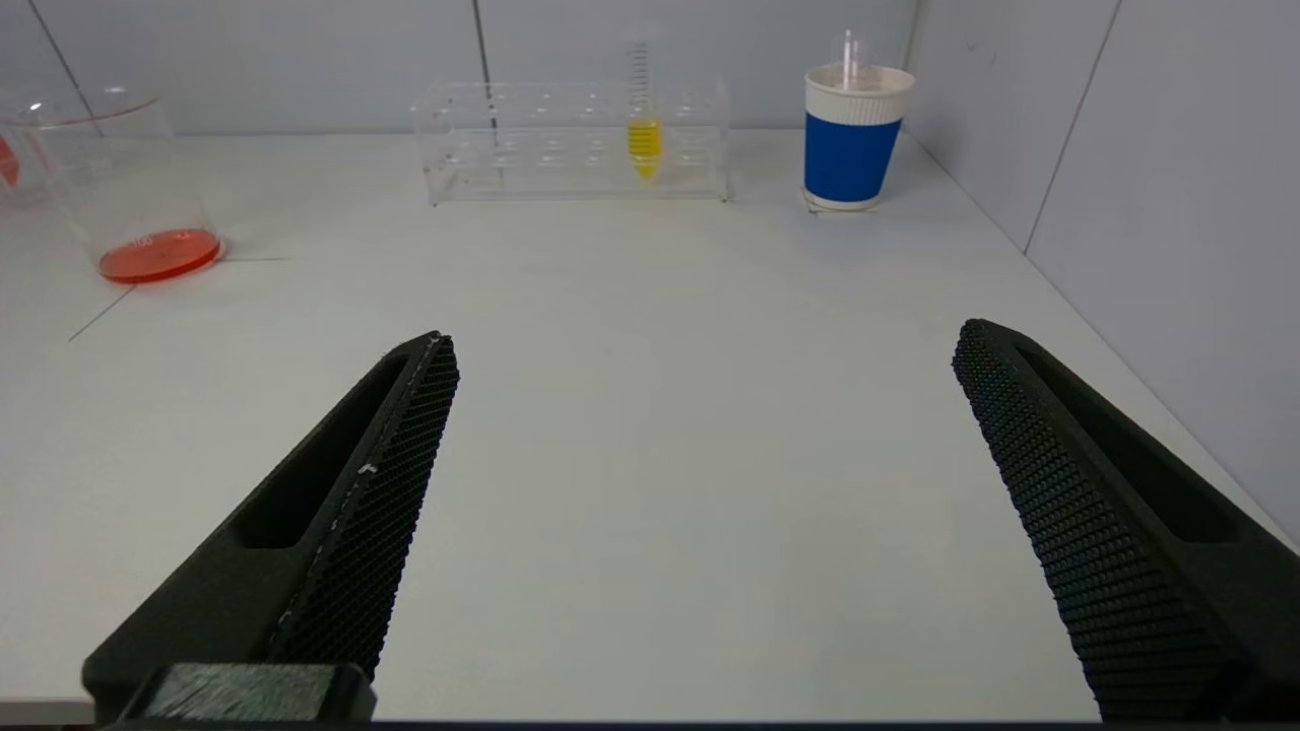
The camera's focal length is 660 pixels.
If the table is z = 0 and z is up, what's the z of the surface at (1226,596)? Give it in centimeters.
It's 15.4 centimetres up.
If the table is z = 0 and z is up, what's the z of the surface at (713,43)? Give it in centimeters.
It's 7.7 centimetres up.
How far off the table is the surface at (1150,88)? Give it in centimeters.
Its height is 12.2 centimetres.
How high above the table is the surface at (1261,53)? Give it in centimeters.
Its height is 14.9 centimetres.
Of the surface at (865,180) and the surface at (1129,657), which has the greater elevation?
It's the surface at (1129,657).
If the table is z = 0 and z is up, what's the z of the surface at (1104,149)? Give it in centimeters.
It's 8.5 centimetres up.
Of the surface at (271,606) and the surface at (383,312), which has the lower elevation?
It's the surface at (383,312).
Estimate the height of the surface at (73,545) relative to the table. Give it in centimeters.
It's 0.0 centimetres up.
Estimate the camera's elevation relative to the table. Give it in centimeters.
It's 21.4 centimetres up.
